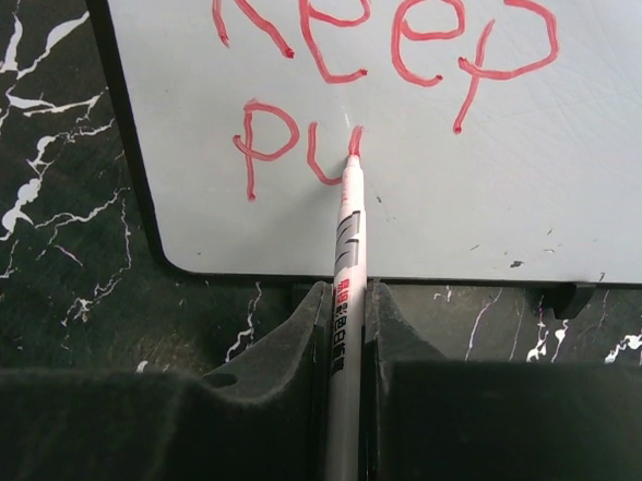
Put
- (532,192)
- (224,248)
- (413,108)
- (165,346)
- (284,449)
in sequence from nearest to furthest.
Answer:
(284,449) < (413,108) < (532,192) < (224,248) < (165,346)

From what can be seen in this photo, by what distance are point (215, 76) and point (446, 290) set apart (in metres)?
0.183

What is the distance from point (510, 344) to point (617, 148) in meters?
0.141

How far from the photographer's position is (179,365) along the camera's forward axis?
261mm

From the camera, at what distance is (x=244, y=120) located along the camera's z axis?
0.174 meters

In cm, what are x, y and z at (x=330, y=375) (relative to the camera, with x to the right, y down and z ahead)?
(0.3, 3.3, 11.6)

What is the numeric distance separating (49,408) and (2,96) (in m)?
0.281

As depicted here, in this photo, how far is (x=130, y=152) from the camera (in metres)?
0.184

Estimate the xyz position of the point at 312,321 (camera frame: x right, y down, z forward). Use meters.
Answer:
(-0.002, 0.018, 0.109)

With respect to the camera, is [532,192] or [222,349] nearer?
[532,192]

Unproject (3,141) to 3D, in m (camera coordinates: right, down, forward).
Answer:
(-0.160, -0.051, 0.259)

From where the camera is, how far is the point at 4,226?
10.09 inches

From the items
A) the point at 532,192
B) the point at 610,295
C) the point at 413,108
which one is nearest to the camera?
the point at 413,108

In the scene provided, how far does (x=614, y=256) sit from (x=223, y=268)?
0.207 meters

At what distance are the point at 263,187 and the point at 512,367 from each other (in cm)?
17.3

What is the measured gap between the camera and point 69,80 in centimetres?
26.4

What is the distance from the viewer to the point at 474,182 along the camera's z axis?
19.9 cm

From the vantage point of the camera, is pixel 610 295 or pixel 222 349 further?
pixel 610 295

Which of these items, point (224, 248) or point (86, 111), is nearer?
point (224, 248)

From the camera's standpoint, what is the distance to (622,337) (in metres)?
0.291

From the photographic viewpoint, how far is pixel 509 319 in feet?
0.929

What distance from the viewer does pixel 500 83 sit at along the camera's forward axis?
0.163m

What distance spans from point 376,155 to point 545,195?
0.083 meters
